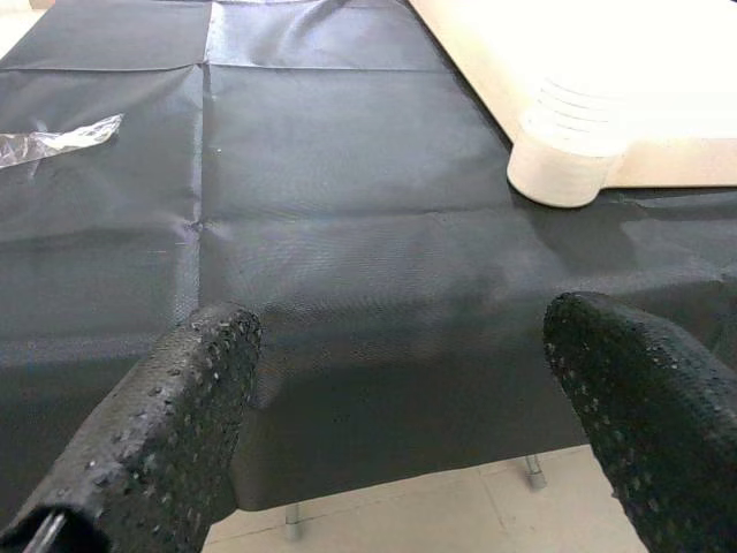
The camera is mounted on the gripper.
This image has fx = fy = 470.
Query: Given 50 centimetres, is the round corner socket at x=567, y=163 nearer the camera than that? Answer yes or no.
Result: Yes
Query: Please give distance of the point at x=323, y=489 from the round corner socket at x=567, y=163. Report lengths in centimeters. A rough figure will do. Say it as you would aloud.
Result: Twenty-two centimetres
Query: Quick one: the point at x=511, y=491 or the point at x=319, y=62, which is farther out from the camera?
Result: The point at x=511, y=491
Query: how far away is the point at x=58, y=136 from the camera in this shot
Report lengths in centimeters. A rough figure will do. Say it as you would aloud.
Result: Twenty-seven centimetres
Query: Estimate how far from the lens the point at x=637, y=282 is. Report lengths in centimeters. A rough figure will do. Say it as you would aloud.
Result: Twenty-three centimetres
